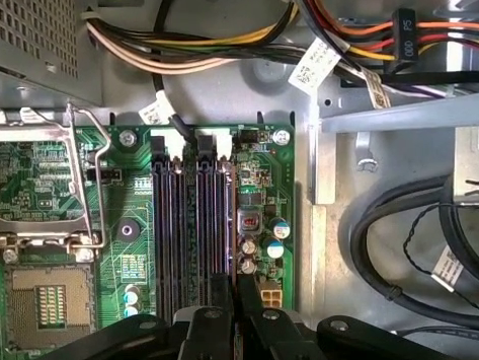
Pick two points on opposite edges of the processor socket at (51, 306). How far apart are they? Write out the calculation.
True size ≈ 4.1 cm
Endpoints: (6, 308), (92, 305)
Size in the image = √((92 - 6)² + (308 - 305)²) = 86 px
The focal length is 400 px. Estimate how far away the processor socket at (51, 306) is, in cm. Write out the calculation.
Depth = focal length × true size / size in the image = 400 × 4.1 / 86 = 19.1 cm
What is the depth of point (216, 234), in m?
0.186
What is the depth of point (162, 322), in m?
0.113
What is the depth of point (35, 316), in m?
0.192
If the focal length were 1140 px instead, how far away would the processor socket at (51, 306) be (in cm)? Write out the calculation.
Depth = focal length × true size / size in the image = 1140 × 4.1 / 86 = 54.3 cm
